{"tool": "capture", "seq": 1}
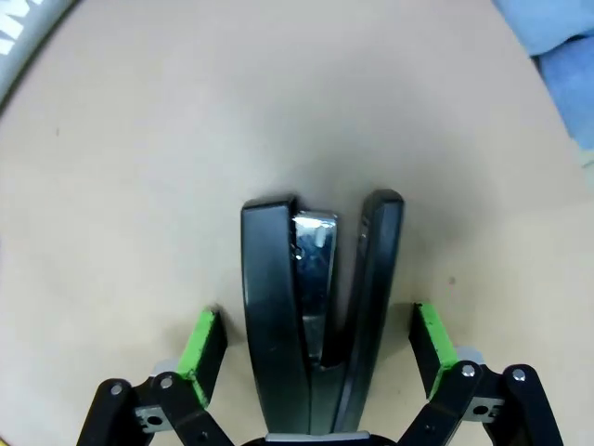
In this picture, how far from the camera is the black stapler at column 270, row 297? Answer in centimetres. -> 11.1 cm.
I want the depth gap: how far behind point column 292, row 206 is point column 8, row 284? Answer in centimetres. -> 3.2 cm.
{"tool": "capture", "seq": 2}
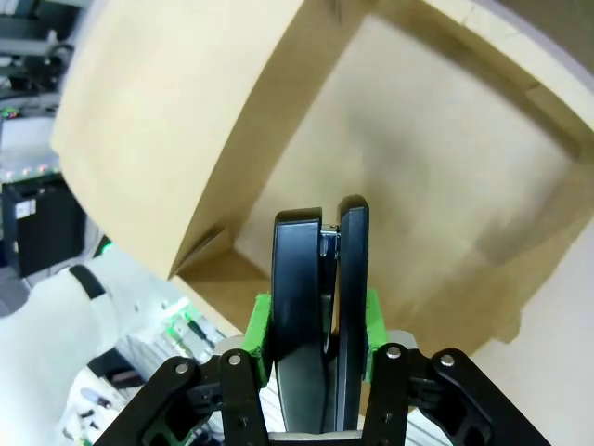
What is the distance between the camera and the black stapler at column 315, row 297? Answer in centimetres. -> 12.0 cm.
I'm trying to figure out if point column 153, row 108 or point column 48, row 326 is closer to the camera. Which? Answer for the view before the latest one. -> Point column 153, row 108.
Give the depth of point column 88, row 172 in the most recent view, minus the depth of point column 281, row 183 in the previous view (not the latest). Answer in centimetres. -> 9.6 cm.
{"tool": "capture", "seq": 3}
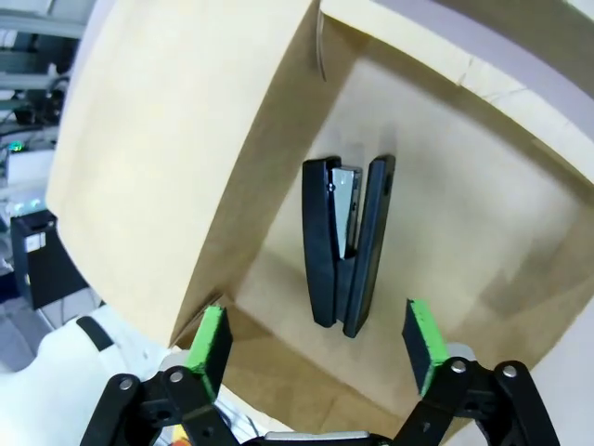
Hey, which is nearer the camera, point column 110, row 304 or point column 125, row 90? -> Point column 125, row 90.
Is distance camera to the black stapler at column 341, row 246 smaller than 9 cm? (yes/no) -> No.
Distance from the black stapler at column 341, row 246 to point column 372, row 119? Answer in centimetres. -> 8.5 cm.
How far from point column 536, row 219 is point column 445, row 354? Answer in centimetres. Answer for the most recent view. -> 13.7 cm.
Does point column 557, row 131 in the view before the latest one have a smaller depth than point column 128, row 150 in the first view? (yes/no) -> No.
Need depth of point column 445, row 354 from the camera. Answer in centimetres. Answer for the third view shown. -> 10.3 cm.
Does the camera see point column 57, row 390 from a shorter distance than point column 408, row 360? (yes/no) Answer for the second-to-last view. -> No.
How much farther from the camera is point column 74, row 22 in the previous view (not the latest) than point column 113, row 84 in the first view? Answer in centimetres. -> 113.6 cm.
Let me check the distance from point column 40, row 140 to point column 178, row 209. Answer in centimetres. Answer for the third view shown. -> 203.0 cm.
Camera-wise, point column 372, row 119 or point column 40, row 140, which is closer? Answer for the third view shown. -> Point column 372, row 119.
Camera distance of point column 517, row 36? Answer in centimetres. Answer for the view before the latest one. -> 10.9 cm.
